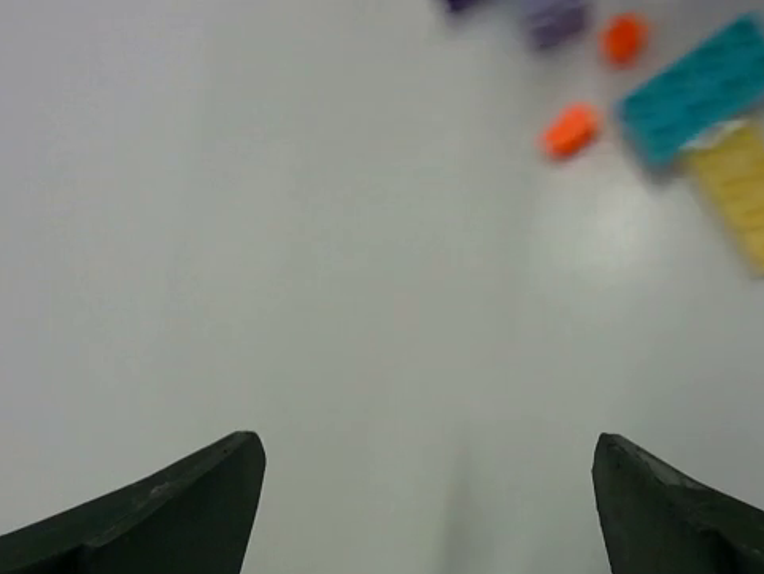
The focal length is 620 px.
Exchanging the purple-teal lego at pixel (556, 11) with the small teal block at pixel (739, 65), does the small teal block at pixel (739, 65) travel toward the image's left or right side?
Left.

Which way, right or left in the image, would the purple-teal lego at pixel (556, 11) be shoved if the small teal block at pixel (739, 65) were pushed straight into it?
Left.

